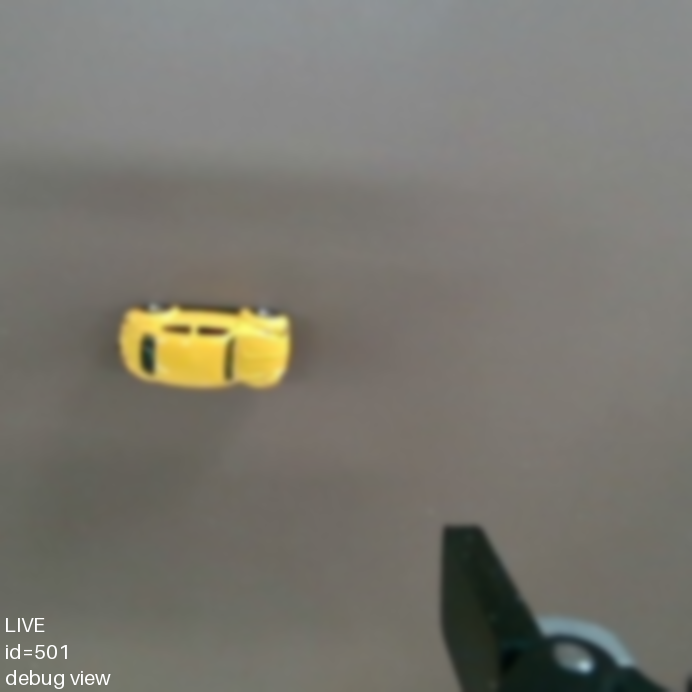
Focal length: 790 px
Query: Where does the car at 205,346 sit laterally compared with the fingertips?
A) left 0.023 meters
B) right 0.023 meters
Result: A
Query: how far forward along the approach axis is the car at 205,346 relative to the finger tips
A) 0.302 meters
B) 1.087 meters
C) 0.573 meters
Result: A
